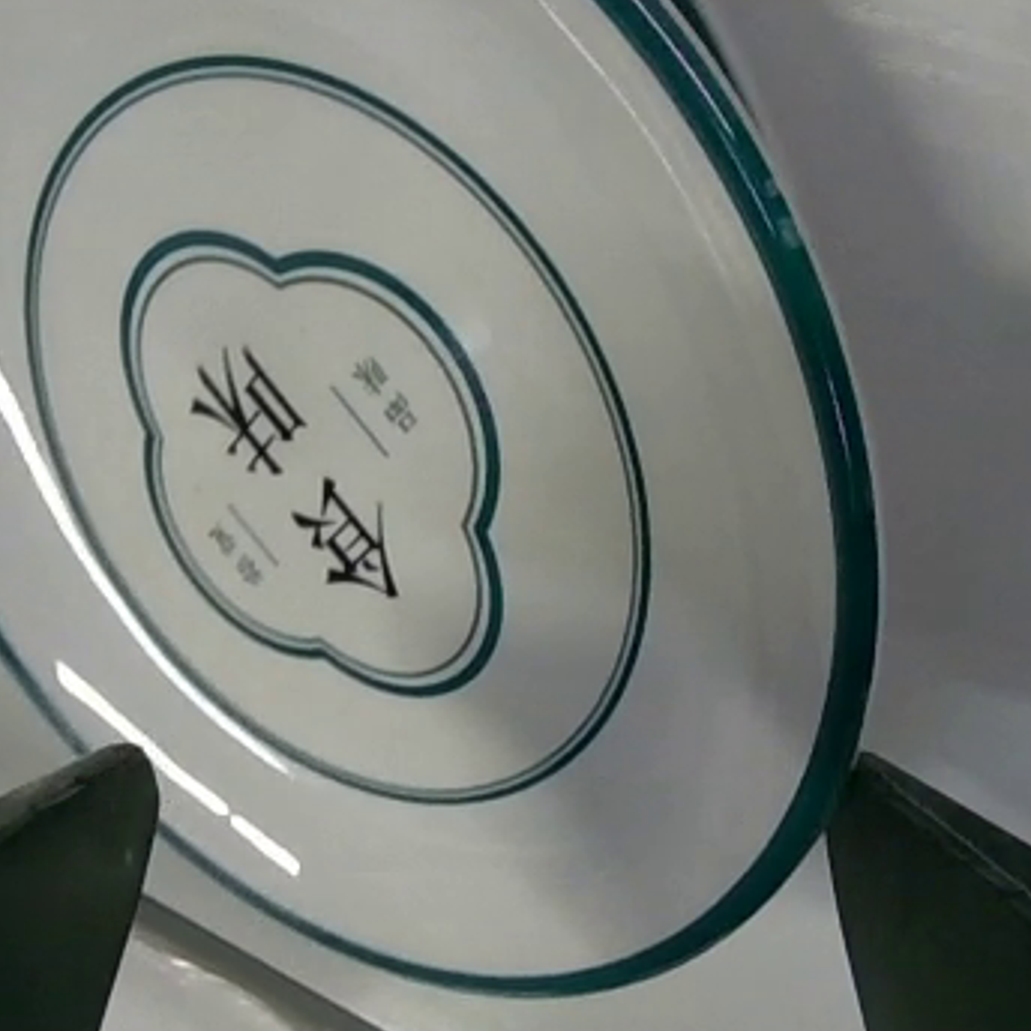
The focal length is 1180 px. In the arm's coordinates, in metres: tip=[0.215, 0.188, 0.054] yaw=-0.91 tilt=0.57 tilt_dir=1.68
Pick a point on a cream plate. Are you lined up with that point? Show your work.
Cream plate: at (319, 286)
Where the gripper would land: (602, 644)
Offset right in the image ≈ -0.044 m
Offset up in the image ≈ 0.047 m
Image right, in the arm's axes = (cos(yaw), sin(yaw)) = (cos(-0.91), sin(-0.91)) = (0.614, -0.790)
Image up, in the arm's axes = (-sin(yaw), cos(yaw)) = (0.790, 0.614)
Move = offset right × image right + offset up × image up = -0.044 × (0.614, -0.790) + 0.047 × (0.790, 0.614) = (0.010, 0.064) m
New position = tip + move = (0.215, 0.188) + (0.010, 0.064) = (0.225, 0.252) m
Length of the move = √(0.010² + 0.064²) = 0.065 m
Lined up (within 0.02 m)? 0.065 ≥ 0.02, so no
